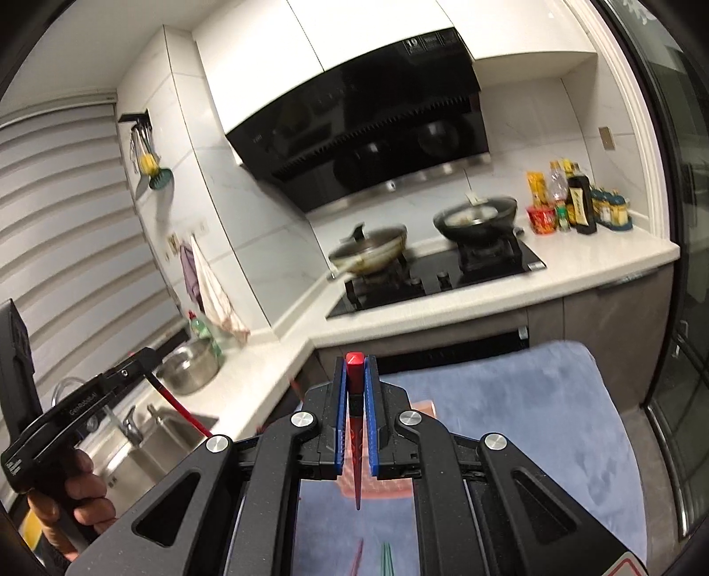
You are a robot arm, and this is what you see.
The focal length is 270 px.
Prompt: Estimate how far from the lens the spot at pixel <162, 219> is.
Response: 877 millimeters

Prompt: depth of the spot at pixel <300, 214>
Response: 1282 millimeters

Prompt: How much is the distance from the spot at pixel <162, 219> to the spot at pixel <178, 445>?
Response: 866 millimeters

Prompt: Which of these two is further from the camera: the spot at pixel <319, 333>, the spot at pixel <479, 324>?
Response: The spot at pixel <319, 333>

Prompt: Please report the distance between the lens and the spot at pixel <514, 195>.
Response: 1017 millimeters

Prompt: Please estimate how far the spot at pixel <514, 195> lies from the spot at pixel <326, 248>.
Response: 960 millimeters

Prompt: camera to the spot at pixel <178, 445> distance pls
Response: 702 millimeters

